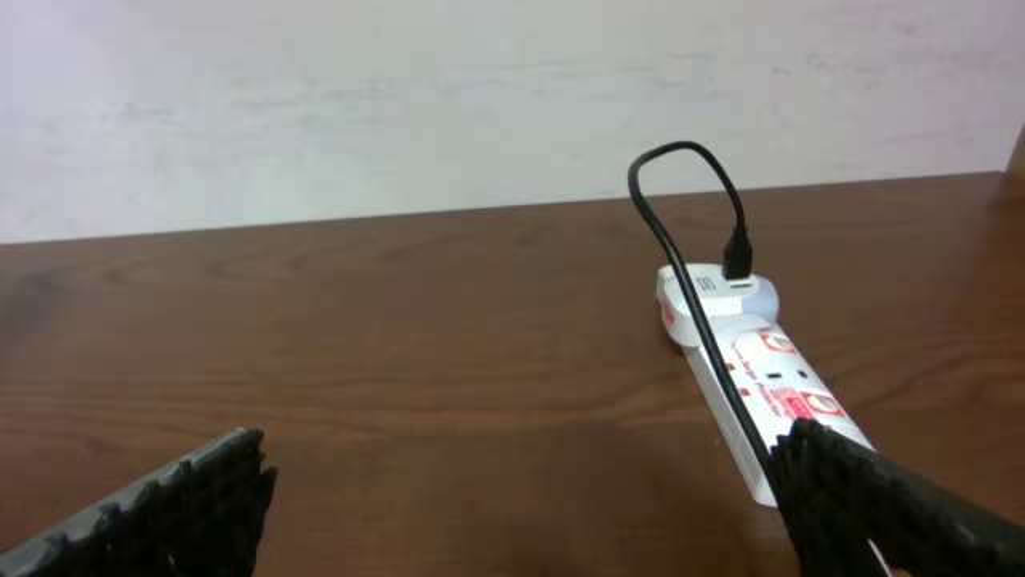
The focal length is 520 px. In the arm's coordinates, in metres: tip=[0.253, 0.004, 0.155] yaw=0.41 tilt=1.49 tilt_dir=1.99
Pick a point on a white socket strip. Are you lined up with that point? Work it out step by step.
White socket strip: pixel (753, 361)
Where the gripper would land, going straight down: below the picture
Offset right in the picture ~ 0.137 m
Offset up in the picture ~ 0.189 m
Picture right, in the arm's axes = (cos(yaw), sin(yaw)) = (cos(0.41), sin(0.41)) = (0.917, 0.399)
Picture up, in the arm's axes = (-sin(yaw), cos(yaw)) = (-0.399, 0.917)
Move = offset right * picture right + offset up * picture up = 0.137 * (0.917, 0.399) + 0.189 * (-0.399, 0.917) = (0.050, 0.228) m
New position = tip + move = (0.253, 0.004) + (0.050, 0.228) = (0.303, 0.232) m
Distance to move = sqrt(0.050**2 + 0.228**2) = 0.233 m
Lined up (within 0.02 m)? 0.233 >= 0.02, so no
